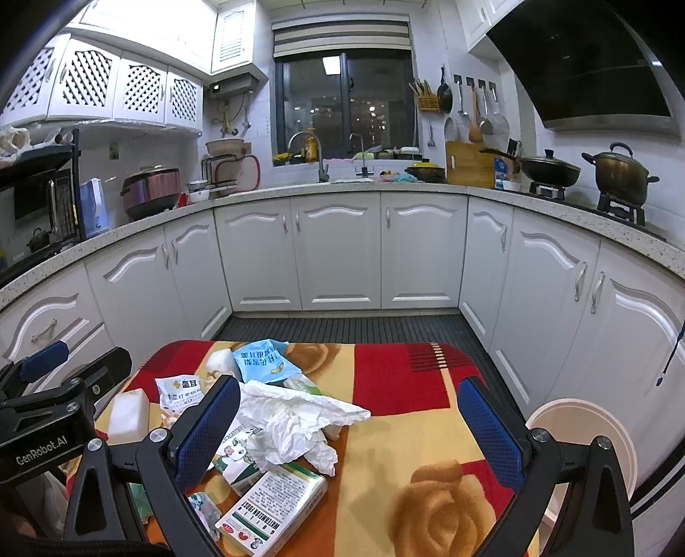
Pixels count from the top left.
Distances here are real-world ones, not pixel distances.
[request] How much distance lies between pixel (152,165) and pixel (355,112), point to point? Answer in a sentence.
[reply] A straight line from pixel (152,165) to pixel (355,112) would be 149.3 centimeters long.
[request] How much distance lies between pixel (286,511) and pixel (172,138), point to point? Answer in a sentence.
[reply] A straight line from pixel (286,511) to pixel (172,138) would be 191.0 centimeters long.
[request] How much distance lies between pixel (284,414) and pixel (284,228), point to point? Answer in a sentence.
[reply] A straight line from pixel (284,414) to pixel (284,228) would be 125.5 centimeters long.
[request] More than 70 centimeters between the camera and pixel (194,259)? Reply YES or NO.
[reply] YES
[request] Estimate depth: pixel (355,112). Answer in a sentence.
[reply] Pixel (355,112) has a depth from the camera of 162.6 centimeters.
[request] How far does the camera sit from pixel (286,511)? Answer in a sentence.
[reply] Pixel (286,511) has a depth from the camera of 17.0 centimeters.
